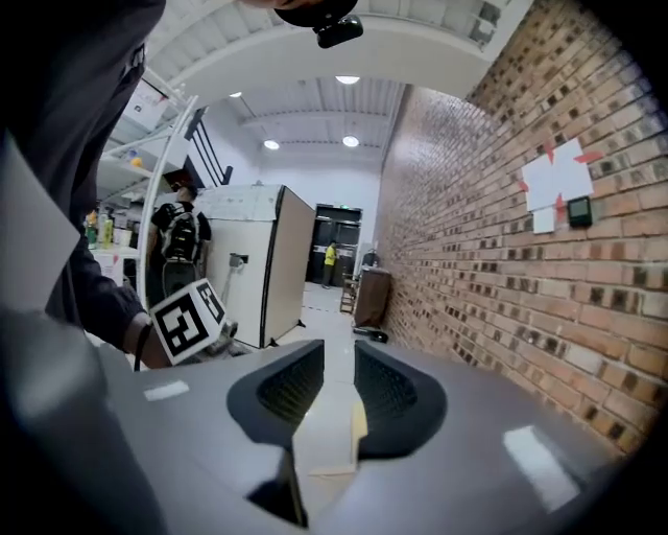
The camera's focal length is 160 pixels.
Operator: Straight-line distance, the surface at (218, 251) to the surface at (257, 270)?
Robot: 0.55m
Operator: How much more depth does the surface at (263, 137) have than the surface at (218, 251)?
Robot: 3.25m
Operator: farther from camera: the surface at (387, 354) or the surface at (257, 270)?
Robot: The surface at (257, 270)
Operator: What is the depth value of the surface at (385, 192)?
Robot: 3.94m
Operator: How far back from the lens is the surface at (399, 329)?
Robot: 1.66m
